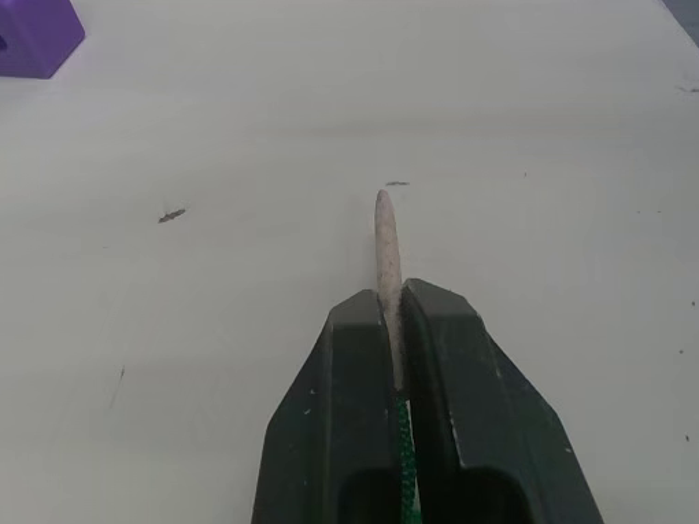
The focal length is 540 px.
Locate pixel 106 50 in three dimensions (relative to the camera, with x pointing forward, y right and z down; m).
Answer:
(0.207, -0.095, -0.083)

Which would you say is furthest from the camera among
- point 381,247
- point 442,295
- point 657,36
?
point 657,36

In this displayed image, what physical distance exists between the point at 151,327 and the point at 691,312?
0.122 m

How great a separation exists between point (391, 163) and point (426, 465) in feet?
0.321

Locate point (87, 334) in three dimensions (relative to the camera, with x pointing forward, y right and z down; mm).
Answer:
(127, -62, 17)

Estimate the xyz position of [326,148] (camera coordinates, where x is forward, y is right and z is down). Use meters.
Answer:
(0.157, -0.007, -0.033)

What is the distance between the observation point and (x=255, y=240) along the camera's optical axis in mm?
138

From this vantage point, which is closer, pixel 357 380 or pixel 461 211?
pixel 357 380

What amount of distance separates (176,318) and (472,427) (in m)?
0.085

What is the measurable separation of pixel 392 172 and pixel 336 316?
78 millimetres

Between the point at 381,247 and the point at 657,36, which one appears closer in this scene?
the point at 381,247

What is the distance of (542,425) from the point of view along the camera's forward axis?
0.064 meters

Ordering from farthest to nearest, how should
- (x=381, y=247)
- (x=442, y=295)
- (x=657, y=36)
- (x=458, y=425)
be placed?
(x=657, y=36)
(x=381, y=247)
(x=442, y=295)
(x=458, y=425)

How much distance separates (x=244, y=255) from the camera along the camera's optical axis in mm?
136

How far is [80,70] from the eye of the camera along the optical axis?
20.0cm

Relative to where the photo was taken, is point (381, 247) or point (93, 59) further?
point (93, 59)

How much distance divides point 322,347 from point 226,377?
4.9 cm

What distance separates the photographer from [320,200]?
0.144 meters

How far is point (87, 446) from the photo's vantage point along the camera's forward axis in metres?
0.110

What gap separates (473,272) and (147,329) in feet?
0.253

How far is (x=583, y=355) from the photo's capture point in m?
0.113

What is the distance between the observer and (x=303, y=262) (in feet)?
0.433

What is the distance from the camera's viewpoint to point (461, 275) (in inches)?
4.96
